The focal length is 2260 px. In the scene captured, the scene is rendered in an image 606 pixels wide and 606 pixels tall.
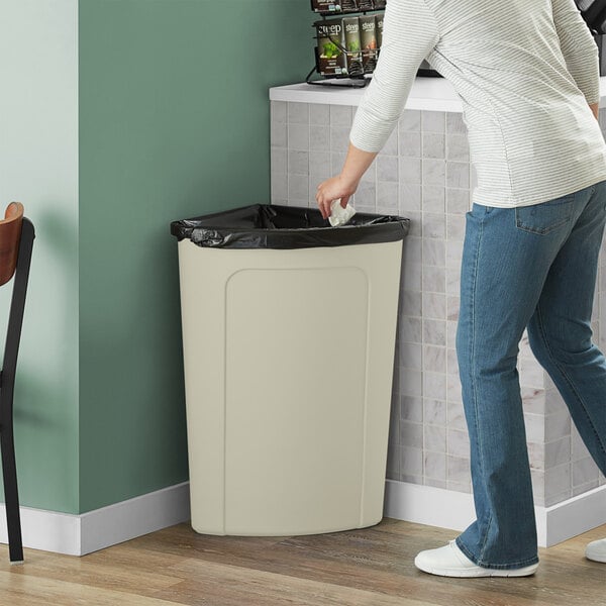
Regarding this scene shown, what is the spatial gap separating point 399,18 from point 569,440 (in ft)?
4.17

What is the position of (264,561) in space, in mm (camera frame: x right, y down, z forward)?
(-79, 522, 4574)

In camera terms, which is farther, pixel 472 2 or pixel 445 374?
pixel 445 374

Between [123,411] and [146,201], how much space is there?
45 cm

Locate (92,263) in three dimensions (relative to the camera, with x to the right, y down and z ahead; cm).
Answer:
(-43, -8, 458)

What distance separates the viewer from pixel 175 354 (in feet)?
16.4

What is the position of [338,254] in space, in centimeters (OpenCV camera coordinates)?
(7, -10, 468)

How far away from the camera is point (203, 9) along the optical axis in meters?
4.93

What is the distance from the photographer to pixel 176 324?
4.99 meters

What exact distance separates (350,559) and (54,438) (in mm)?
661

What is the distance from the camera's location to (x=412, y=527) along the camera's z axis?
4.99 metres

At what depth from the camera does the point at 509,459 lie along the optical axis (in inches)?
166

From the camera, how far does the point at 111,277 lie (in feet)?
15.3

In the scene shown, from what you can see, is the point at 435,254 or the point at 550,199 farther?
the point at 435,254

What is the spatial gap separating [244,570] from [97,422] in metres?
0.47

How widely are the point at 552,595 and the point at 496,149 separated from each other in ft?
2.81

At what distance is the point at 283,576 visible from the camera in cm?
442

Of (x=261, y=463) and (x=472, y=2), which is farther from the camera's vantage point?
(x=261, y=463)

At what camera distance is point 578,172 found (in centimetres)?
401

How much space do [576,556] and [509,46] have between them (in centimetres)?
120

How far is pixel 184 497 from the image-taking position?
5.10 meters
